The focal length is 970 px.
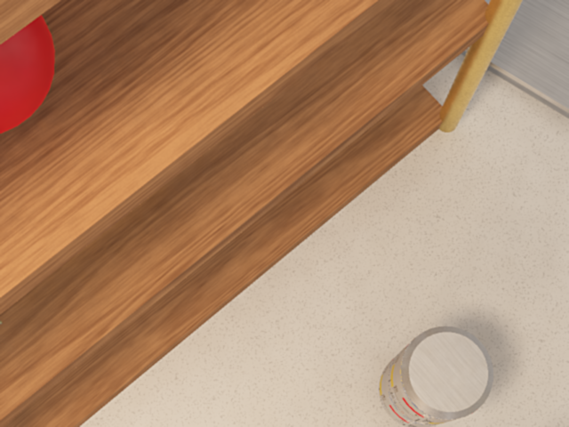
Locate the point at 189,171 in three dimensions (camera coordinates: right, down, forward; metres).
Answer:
(-0.052, -0.023, 0.531)

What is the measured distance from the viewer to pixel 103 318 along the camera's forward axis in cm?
51.0

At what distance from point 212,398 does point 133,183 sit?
1.132 ft

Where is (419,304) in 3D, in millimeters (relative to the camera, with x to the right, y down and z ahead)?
(97, 65, 694)

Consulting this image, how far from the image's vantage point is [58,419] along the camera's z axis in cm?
65.6

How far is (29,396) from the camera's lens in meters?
0.500

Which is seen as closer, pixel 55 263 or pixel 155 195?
pixel 55 263

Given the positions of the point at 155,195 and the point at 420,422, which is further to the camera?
the point at 420,422

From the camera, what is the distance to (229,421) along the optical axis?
67.2 cm

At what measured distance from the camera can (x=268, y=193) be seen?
52.8cm

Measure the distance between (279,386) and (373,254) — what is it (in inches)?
4.59

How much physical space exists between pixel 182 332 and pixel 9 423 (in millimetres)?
131

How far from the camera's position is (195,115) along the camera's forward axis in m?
0.368

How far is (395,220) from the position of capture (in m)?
0.710

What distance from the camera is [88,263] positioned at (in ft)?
1.699

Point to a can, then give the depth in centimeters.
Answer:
[436,378], 54.8 centimeters

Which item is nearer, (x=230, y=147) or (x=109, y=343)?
(x=230, y=147)

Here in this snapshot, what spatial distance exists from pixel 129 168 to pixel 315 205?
0.342m
